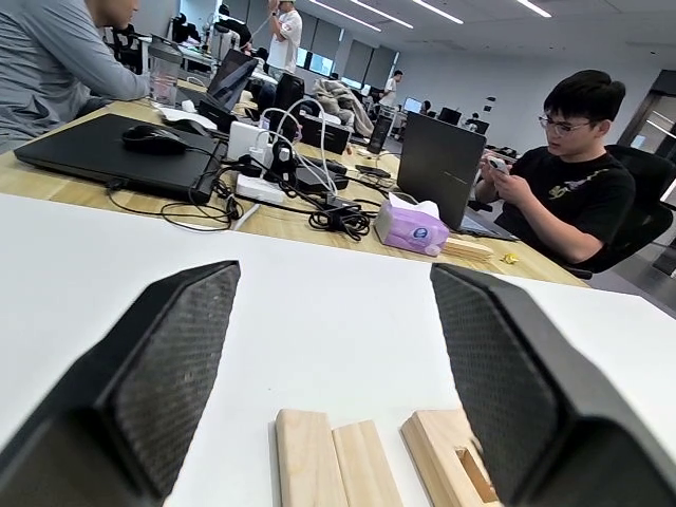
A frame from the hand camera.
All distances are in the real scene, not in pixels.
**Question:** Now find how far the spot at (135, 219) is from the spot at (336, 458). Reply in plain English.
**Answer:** Between the spot at (336, 458) and the spot at (135, 219), the distance is 39.8 centimetres.

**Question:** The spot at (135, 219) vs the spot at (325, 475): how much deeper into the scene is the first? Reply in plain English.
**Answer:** Behind the spot at (325, 475), at a greater camera distance, sits the spot at (135, 219), by 22.7 centimetres.

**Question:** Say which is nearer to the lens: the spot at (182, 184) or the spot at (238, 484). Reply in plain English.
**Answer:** Checking the spot at (182, 184) against the spot at (238, 484), the one with less depth is the spot at (238, 484).

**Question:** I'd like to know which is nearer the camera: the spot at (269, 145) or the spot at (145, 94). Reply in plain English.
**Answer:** Comparing the spot at (269, 145) and the spot at (145, 94), the smaller distance from the camera belongs to the spot at (269, 145).

